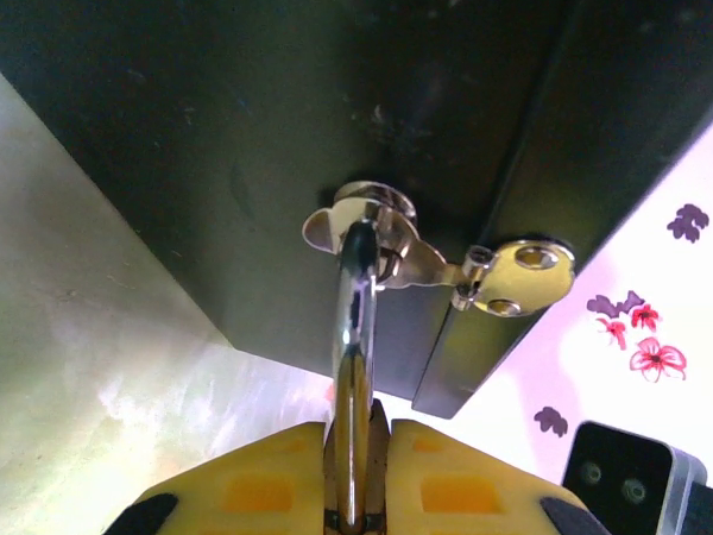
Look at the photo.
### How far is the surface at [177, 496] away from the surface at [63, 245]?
5.1 cm.

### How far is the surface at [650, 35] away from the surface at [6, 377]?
10.2 cm.

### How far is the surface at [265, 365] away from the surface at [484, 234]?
17.6 cm.

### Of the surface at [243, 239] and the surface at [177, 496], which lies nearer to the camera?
The surface at [177, 496].

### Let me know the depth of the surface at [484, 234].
6.8 cm.

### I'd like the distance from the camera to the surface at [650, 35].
4.0 cm.

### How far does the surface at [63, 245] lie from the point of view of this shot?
8.4 cm.

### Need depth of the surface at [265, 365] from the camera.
22.4 cm.

